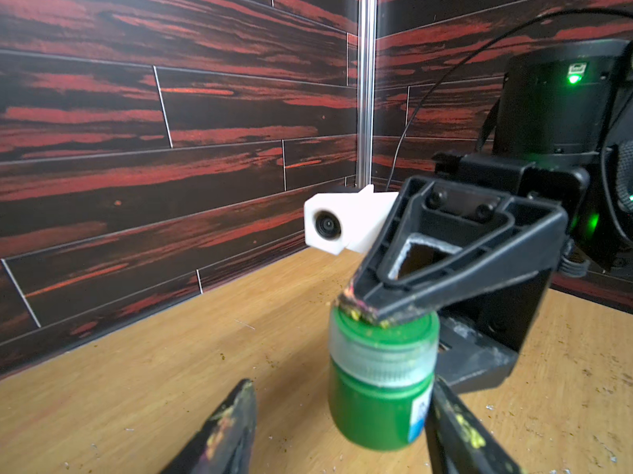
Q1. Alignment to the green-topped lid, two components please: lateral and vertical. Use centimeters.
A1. right by 1.3 cm, then up by 3.0 cm

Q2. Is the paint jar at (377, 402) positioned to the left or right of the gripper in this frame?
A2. right

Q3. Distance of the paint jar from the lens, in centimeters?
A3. 7.8 cm

